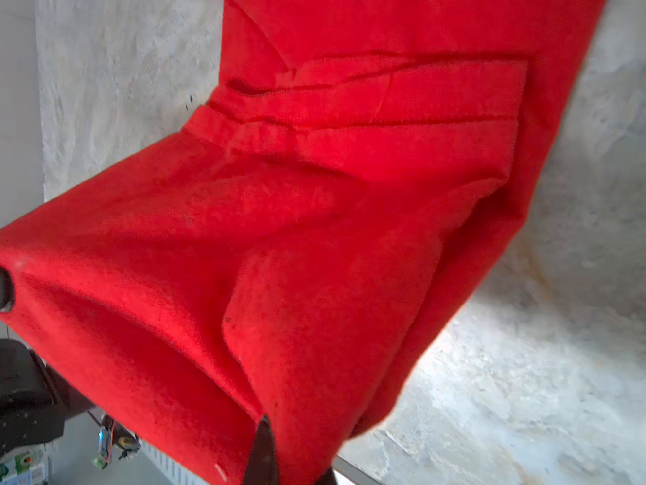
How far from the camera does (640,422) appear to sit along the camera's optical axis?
13.9 cm

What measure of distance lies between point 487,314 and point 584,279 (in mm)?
38

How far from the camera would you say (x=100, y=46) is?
33.4 cm

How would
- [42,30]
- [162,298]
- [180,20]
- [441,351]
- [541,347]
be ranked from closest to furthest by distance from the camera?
1. [162,298]
2. [541,347]
3. [441,351]
4. [180,20]
5. [42,30]

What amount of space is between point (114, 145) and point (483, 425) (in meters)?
0.396

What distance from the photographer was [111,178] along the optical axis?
0.620ft

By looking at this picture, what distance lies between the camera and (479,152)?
0.144 meters

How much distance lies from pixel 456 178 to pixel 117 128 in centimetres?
34.4

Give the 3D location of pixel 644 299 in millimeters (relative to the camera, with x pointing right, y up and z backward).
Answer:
(119, -20, -134)

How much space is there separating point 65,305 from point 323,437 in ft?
0.433

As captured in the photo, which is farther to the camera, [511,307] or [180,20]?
[180,20]

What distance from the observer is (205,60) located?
247mm

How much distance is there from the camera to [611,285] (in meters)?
0.139

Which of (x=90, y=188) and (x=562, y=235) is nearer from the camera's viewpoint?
(x=562, y=235)

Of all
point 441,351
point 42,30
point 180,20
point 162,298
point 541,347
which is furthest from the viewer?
point 42,30

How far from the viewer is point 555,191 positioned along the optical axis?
0.144m

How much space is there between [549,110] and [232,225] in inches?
5.75

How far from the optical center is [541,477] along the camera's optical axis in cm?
15.8

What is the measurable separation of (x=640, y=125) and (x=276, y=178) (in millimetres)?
148

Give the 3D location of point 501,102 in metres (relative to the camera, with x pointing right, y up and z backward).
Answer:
(0.072, 0.053, -0.141)

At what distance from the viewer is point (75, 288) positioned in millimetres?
136

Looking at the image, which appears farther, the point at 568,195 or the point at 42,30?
the point at 42,30

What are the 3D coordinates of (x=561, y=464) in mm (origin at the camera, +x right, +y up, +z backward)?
(103, -91, -153)
